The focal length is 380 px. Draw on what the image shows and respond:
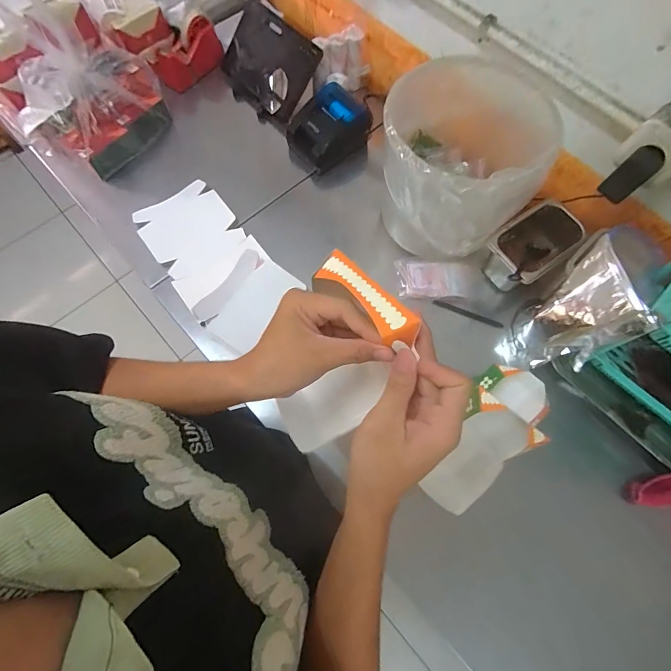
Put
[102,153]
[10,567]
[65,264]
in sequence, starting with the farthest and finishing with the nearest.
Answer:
[65,264], [102,153], [10,567]

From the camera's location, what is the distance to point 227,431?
0.631m

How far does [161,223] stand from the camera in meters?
0.765

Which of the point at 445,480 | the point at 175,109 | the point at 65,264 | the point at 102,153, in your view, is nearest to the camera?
the point at 445,480

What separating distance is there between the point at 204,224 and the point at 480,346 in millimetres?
655

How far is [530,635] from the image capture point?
0.840 metres

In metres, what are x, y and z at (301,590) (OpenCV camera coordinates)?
(-0.029, 0.218, 0.321)

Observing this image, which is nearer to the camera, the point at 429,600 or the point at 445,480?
the point at 445,480

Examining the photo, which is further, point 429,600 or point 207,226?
point 429,600

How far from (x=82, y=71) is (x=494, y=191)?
81.1 centimetres

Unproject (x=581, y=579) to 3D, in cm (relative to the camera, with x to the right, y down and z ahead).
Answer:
(55.6, 55.1, 84.9)

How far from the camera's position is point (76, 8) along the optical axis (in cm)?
72.8

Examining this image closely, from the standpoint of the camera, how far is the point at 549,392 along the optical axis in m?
0.734

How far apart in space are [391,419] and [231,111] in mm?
959

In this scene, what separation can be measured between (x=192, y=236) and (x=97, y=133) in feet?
0.937

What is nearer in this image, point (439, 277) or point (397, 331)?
point (397, 331)

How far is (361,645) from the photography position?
0.295 m

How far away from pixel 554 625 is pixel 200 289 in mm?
1032

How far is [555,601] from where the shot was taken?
33.75 inches

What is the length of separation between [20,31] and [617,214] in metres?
1.126

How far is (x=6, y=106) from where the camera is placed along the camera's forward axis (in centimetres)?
86.3

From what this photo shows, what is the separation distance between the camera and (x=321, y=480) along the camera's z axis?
587 millimetres

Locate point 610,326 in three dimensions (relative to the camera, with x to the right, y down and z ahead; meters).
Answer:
(0.386, -0.012, 0.526)
